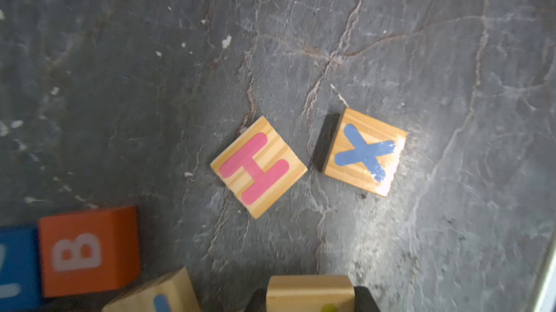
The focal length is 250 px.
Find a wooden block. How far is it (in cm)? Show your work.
Pixel: (367, 147)
Opposite edges: (333, 140), (398, 164)
Size in pixels = √((398 − 333)² + (164 − 140)²) = 69 px
True size ≈ 3.0 cm
Distance = focal length × true size / size in pixels = 250 × 3.0 / 69 = 10.9 cm
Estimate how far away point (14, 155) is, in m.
0.11
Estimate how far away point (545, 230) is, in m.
0.13
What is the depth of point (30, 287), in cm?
9.9
